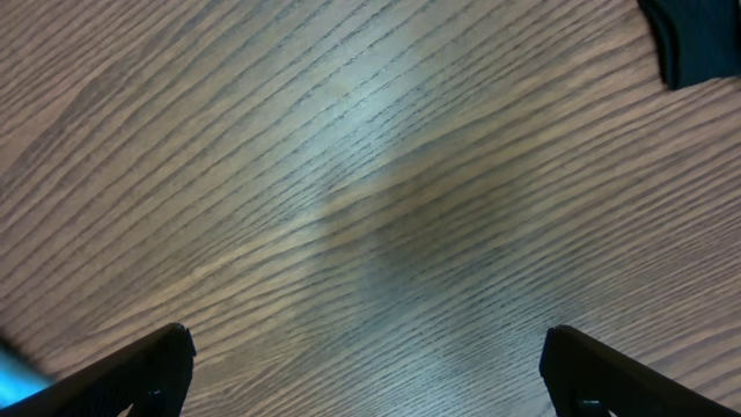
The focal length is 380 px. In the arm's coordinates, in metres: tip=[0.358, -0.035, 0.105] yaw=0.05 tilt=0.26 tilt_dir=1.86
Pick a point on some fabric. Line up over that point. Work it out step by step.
Fabric: at (696, 24)
Where the gripper would land: (381, 235)
Error right in the picture ≈ 0.143 m
Error up in the picture ≈ 0.105 m
Picture right, in the arm's axes = (cos(yaw), sin(yaw)) = (cos(0.05), sin(0.05)) = (0.999, 0.050)
Picture up, in the arm's axes = (-sin(yaw), cos(yaw)) = (-0.050, 0.999)
Move = error right × picture right + error up × picture up = 0.143 × (0.999, 0.050) + 0.105 × (-0.050, 0.999) = (0.138, 0.112) m
Target = tip + move = (0.358, -0.035) + (0.138, 0.112) = (0.496, 0.077) m
Length of the move = √(0.138² + 0.112²) = 0.178 m
Lined up before the move (within 0.02 m)? 0.178 ≥ 0.02, so no
